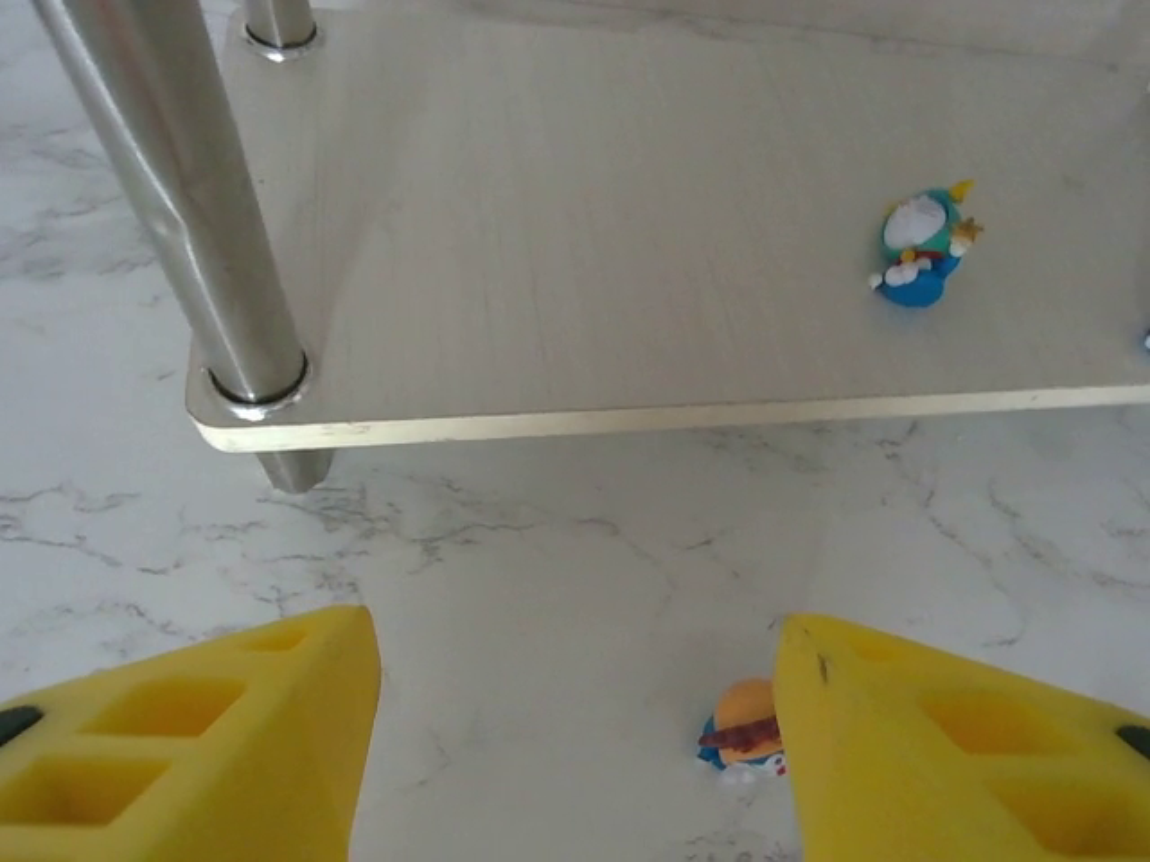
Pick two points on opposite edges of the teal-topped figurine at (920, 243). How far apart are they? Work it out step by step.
Actual span ≈ 5.1 cm
Edge pixels: (887, 299), (956, 185)
Span in the image = √((956 - 887)² + (299 - 185)²) = 133 px
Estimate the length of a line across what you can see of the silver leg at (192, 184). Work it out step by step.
Actual span ≈ 2.4 cm
Edge pixels: (135, 211), (244, 160)
Span in the image = √((244 - 135)² + (211 - 160)²) = 120 px
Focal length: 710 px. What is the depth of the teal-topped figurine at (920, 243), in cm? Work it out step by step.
Depth = focal length × actual span / span in the image = 710 × 5.1 / 133 = 27.2 cm
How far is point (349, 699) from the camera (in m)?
0.085
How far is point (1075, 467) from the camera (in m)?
0.330
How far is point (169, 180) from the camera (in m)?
0.132
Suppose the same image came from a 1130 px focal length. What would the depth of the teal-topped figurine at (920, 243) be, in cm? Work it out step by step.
Depth = focal length × actual span / span in the image = 1130 × 5.1 / 133 = 43.3 cm
